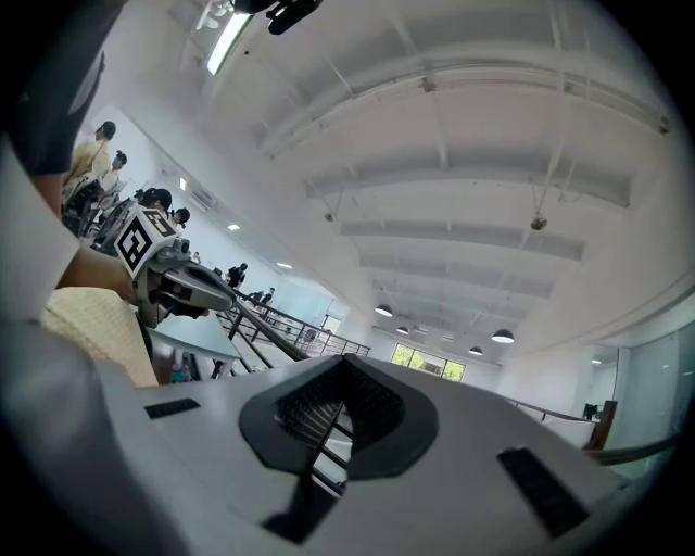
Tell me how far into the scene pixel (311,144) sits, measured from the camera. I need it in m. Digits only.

2.43

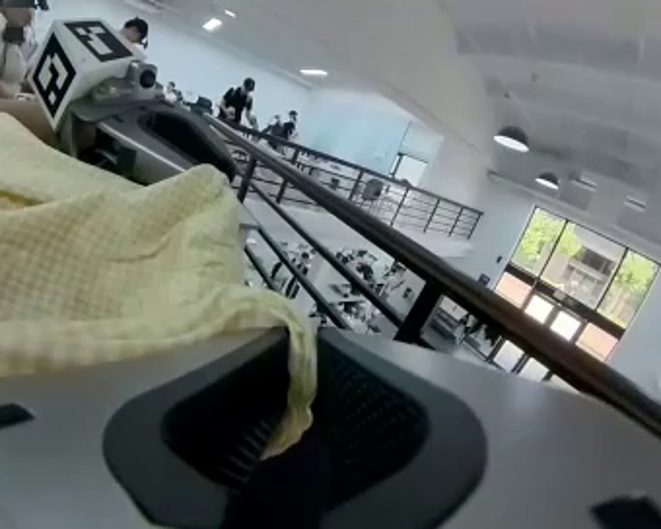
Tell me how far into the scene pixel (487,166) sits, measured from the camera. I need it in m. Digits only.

6.20

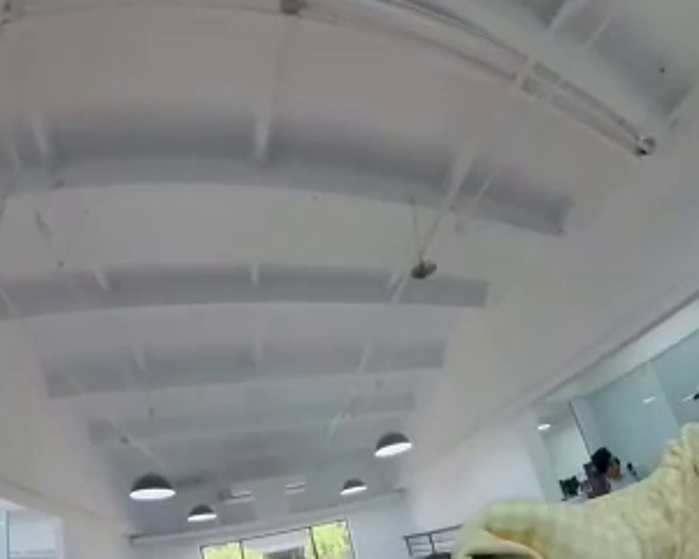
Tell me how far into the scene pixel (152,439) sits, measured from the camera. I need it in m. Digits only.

4.97

